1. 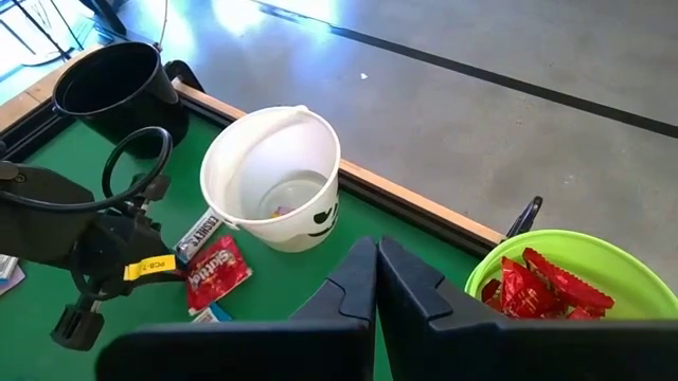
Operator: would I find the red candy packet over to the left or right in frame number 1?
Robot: Left.
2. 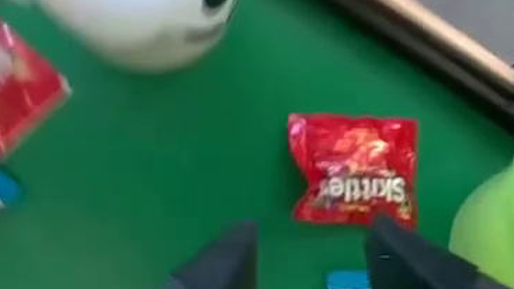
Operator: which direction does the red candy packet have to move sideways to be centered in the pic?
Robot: Left.
